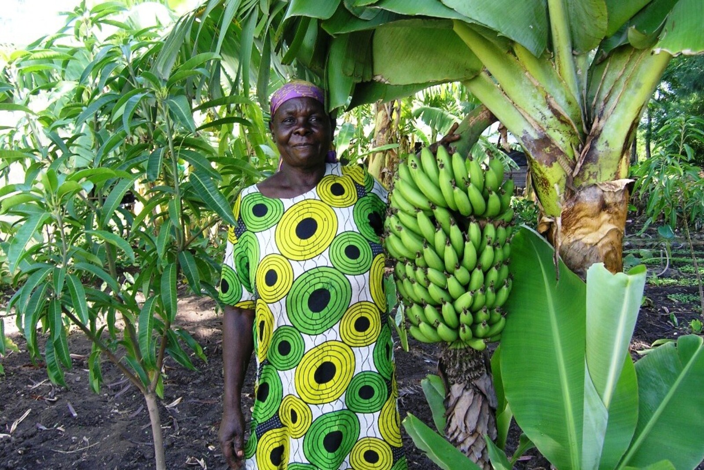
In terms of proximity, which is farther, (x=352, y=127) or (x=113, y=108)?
(x=352, y=127)

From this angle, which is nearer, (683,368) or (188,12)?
(683,368)

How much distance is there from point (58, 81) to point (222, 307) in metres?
1.19

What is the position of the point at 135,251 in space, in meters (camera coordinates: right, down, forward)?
(-0.89, 0.07, 2.09)

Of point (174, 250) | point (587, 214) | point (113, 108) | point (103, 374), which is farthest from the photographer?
point (103, 374)

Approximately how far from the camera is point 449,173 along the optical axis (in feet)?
3.61

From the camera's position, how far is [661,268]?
21.2 ft

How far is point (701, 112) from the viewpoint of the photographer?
11.7 metres

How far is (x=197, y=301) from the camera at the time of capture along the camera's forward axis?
5488mm

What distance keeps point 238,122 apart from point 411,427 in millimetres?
1218

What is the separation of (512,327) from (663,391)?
1.52 feet

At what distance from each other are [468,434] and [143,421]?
2672 millimetres

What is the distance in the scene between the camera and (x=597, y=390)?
1.16 meters

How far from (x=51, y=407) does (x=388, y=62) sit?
3350 mm

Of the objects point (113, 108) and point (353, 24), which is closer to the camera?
point (353, 24)

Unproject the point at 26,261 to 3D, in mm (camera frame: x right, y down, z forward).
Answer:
(-1099, 89, 1711)

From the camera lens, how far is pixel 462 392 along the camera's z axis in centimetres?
118

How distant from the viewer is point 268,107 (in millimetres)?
1843

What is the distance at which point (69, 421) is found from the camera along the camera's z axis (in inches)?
127

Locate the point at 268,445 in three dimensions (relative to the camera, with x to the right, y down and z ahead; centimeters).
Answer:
(-25, 63, 151)

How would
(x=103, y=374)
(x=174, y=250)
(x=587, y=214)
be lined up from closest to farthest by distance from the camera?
(x=587, y=214) < (x=174, y=250) < (x=103, y=374)

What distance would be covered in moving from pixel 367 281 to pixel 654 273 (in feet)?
19.0

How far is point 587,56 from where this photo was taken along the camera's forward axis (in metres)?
1.15
